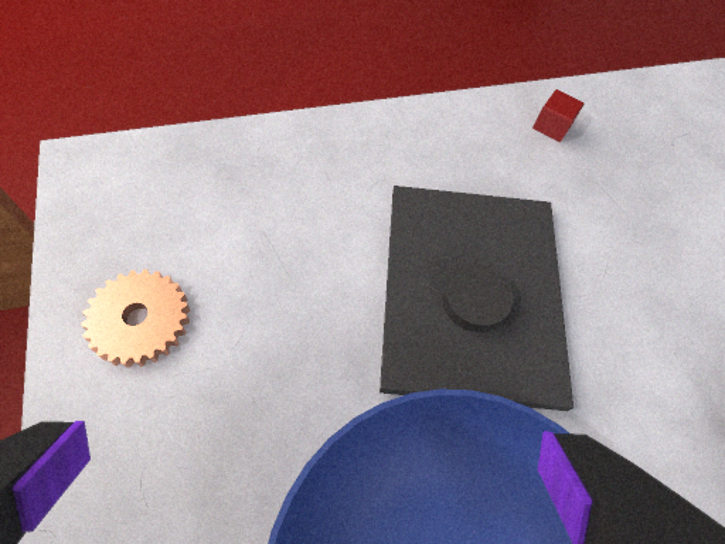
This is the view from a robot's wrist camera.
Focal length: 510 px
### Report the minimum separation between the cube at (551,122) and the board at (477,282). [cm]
~6.3 centimetres.

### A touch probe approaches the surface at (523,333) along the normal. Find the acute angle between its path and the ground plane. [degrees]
~90 deg.

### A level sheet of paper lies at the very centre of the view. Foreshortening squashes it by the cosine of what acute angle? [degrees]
~28 deg.

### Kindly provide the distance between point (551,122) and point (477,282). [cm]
~15.3 centimetres.

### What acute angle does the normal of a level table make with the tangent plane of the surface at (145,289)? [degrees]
~90 deg.

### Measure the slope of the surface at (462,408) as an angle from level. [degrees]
~60 deg.

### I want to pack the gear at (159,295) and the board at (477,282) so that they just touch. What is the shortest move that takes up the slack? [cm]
~11.4 centimetres.

